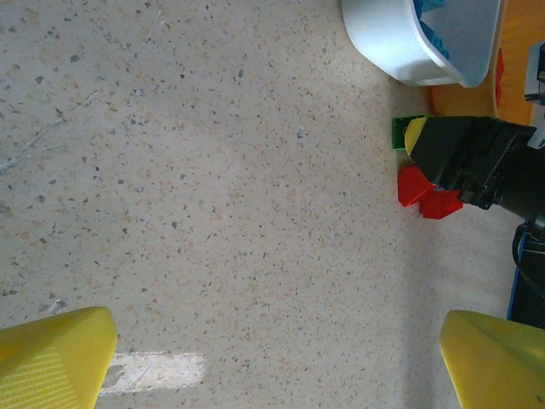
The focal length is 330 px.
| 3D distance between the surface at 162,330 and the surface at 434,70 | 278 mm |
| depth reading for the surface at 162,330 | 195 mm |
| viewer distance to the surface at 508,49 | 424 mm |
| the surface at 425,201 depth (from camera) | 368 mm |
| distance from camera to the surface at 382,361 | 359 mm |
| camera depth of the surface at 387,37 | 246 mm |
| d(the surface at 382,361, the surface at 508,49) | 420 mm |
